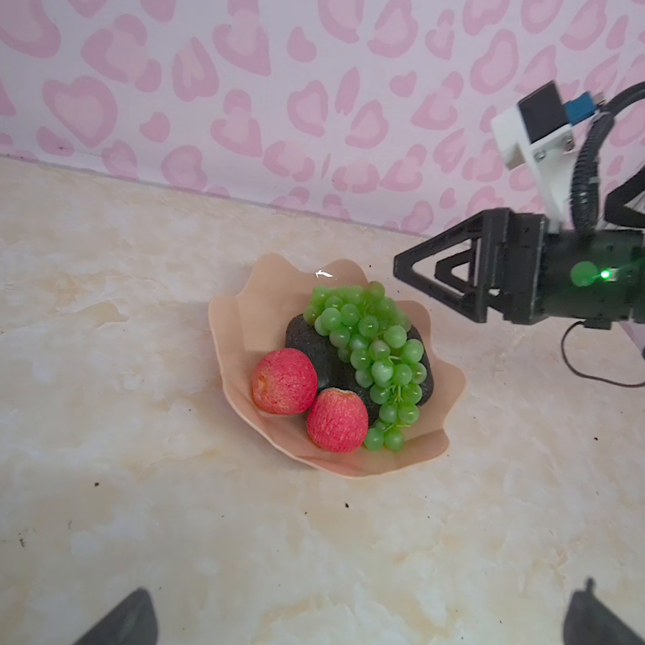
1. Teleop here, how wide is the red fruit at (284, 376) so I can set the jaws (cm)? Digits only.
5.4
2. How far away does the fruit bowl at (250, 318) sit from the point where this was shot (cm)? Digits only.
41.8
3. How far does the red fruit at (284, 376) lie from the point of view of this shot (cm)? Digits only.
35.7
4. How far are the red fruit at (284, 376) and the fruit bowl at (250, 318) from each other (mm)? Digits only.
91
